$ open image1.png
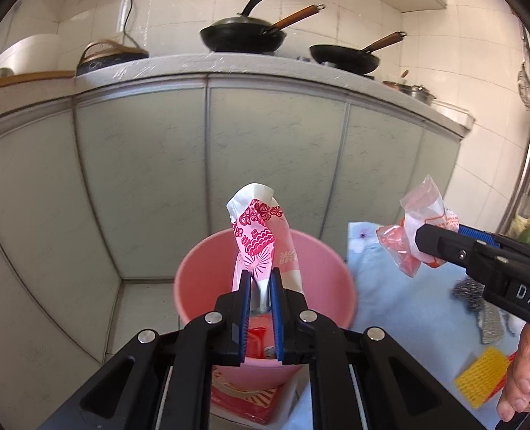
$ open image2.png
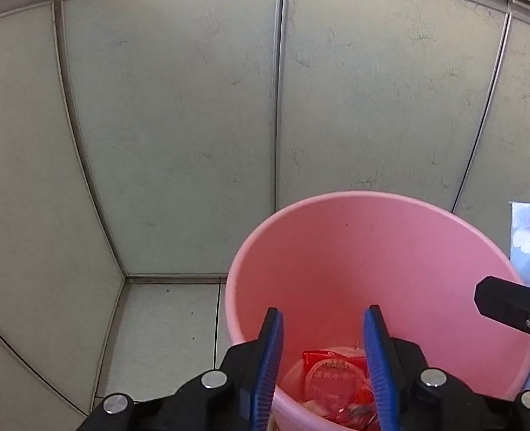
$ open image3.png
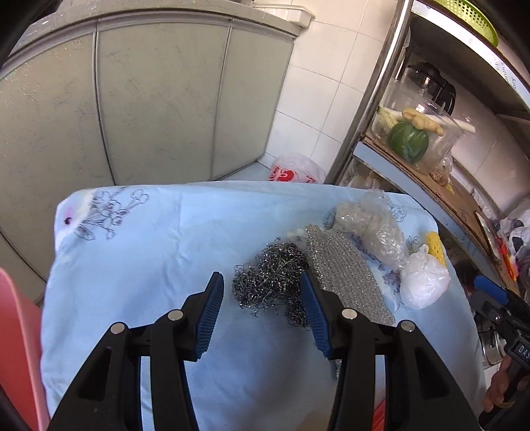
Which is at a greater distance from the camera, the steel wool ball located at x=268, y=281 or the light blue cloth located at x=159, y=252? light blue cloth
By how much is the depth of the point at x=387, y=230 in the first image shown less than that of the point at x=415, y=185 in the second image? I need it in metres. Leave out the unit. 0.470
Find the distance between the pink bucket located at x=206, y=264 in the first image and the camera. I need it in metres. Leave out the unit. 0.302
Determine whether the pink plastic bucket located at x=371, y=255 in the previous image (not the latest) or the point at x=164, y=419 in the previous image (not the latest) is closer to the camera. point at x=164, y=419 in the previous image (not the latest)
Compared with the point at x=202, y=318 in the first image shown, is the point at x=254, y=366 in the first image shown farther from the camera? yes
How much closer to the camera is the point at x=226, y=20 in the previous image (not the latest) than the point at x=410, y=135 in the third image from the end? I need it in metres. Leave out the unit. 0.200
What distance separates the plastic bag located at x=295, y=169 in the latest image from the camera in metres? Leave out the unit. 0.805
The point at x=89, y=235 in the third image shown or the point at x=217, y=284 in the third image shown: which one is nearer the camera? point at x=217, y=284 in the third image shown
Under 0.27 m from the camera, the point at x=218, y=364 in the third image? yes
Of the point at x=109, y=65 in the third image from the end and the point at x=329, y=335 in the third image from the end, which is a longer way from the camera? point at x=109, y=65 in the third image from the end
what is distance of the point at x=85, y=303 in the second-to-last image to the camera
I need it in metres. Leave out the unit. 0.580
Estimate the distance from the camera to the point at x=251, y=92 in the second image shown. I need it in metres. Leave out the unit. 0.517
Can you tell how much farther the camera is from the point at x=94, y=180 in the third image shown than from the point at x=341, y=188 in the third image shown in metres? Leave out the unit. 0.143
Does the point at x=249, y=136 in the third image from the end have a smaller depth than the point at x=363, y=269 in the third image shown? no
